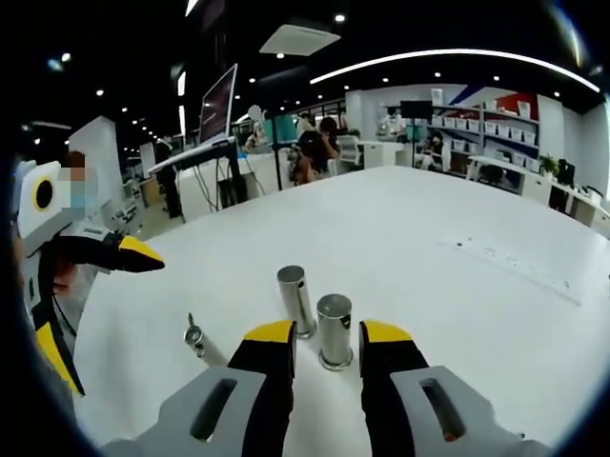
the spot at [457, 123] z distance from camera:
353.9 centimeters
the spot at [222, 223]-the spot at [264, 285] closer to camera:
the spot at [264, 285]
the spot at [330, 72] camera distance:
378.2 centimeters
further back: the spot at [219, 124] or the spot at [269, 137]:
the spot at [269, 137]
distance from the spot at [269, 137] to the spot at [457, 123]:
466.4 centimeters
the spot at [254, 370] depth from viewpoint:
6.1 centimeters
